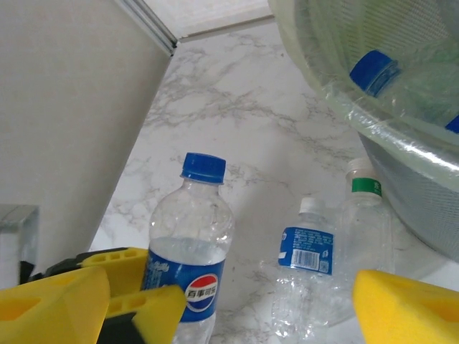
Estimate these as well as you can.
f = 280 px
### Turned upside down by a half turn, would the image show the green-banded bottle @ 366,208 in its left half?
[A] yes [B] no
[A]

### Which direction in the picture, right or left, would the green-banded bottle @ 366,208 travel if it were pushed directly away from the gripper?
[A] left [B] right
[B]

